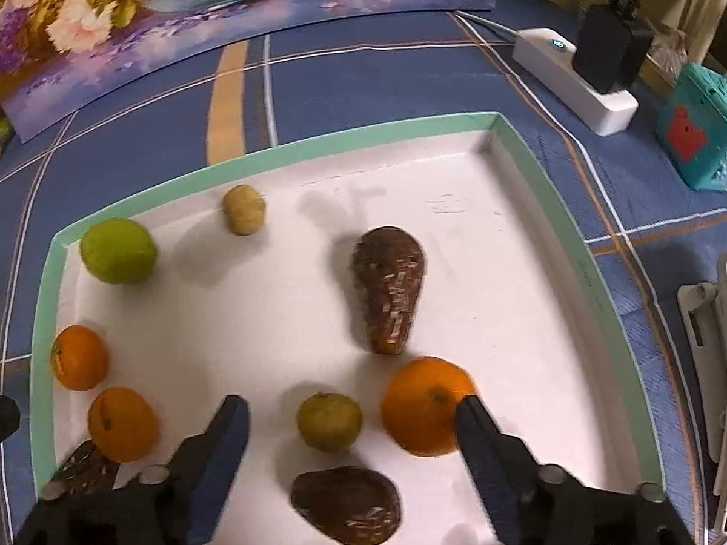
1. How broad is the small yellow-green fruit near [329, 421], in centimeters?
About 3 centimeters across.
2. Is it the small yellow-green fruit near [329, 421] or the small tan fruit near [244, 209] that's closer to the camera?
the small yellow-green fruit
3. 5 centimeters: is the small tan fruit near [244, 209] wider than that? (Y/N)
N.
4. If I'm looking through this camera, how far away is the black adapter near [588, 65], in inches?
7 inches, roughly.
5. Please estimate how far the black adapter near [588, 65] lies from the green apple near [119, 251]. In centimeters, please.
~34 centimeters
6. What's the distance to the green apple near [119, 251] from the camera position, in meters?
The depth is 0.17 meters.
